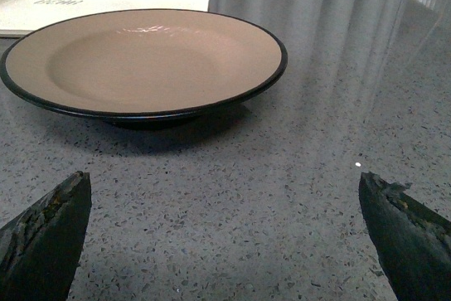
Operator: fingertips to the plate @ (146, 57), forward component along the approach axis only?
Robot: About 0.23 meters.
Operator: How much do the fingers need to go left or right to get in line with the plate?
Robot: 0.05 meters left.
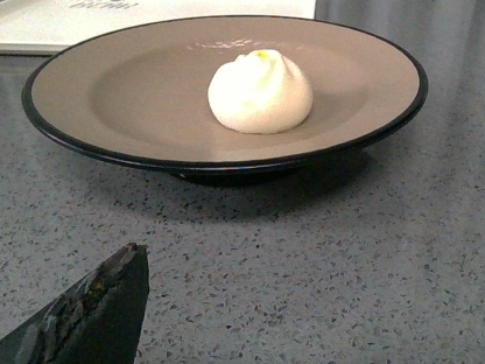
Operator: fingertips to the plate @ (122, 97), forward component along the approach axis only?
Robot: About 0.18 meters.
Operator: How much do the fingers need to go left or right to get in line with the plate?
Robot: 0.11 meters left.
